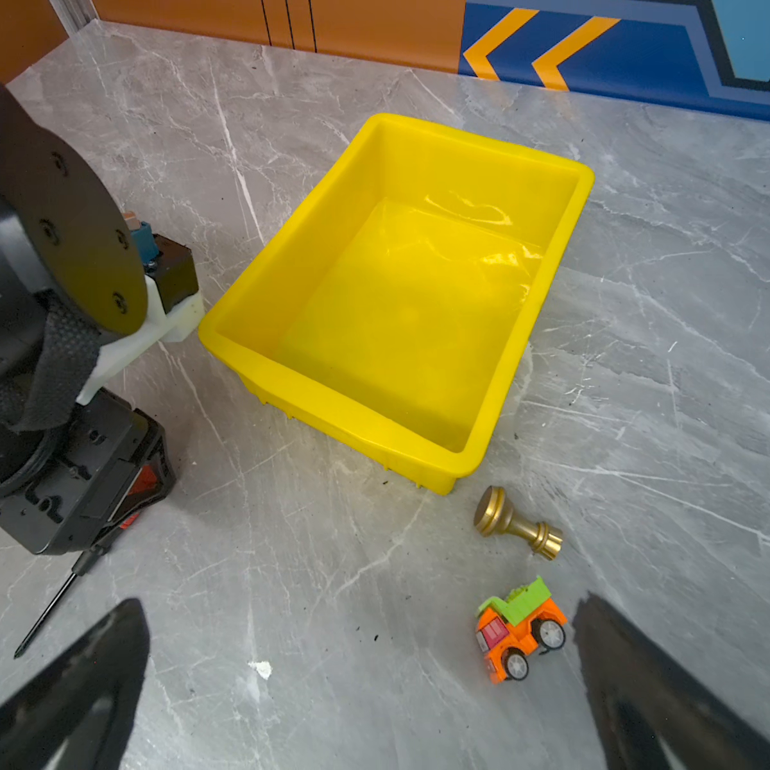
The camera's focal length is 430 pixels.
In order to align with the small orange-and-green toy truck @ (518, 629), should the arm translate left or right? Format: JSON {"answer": "right"}
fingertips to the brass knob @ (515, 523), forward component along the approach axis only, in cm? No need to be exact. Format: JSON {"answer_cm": 12}
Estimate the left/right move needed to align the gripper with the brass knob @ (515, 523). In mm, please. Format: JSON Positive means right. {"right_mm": 90}
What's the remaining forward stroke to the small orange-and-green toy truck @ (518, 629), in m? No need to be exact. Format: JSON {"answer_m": 0.07}
